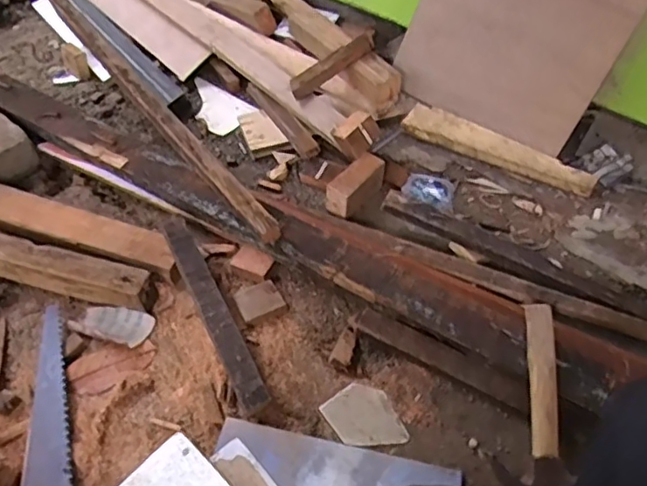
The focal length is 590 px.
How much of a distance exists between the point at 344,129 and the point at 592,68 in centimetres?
40.1

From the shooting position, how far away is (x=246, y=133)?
39.92 inches

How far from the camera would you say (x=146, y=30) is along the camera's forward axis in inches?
45.63

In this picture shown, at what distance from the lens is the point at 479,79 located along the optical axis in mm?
1000

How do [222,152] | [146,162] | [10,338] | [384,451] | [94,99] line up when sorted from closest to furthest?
1. [384,451]
2. [10,338]
3. [146,162]
4. [222,152]
5. [94,99]

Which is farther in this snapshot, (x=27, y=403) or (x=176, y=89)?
(x=176, y=89)

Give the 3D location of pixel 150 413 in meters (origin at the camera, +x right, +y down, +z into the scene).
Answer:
(-0.213, 0.211, 0.731)

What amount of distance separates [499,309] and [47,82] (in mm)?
952

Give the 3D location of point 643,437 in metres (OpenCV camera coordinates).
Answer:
(0.210, 0.128, 0.389)

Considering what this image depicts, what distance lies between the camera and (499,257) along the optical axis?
83.3cm

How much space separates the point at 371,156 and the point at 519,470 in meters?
0.485

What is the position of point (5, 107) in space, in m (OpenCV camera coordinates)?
(-0.519, -0.222, 0.966)

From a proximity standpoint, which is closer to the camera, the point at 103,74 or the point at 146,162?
the point at 146,162

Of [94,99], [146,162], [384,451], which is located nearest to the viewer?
[384,451]

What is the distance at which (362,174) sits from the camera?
90.4cm

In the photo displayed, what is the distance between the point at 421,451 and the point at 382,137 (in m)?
0.532

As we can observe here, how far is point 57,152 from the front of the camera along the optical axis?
0.975 meters

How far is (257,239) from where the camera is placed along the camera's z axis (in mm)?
821

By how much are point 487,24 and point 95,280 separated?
28.23 inches

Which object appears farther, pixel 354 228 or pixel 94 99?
pixel 94 99

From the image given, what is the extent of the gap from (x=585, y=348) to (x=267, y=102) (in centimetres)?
63.6

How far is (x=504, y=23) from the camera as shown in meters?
0.950

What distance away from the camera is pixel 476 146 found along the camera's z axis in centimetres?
98.3
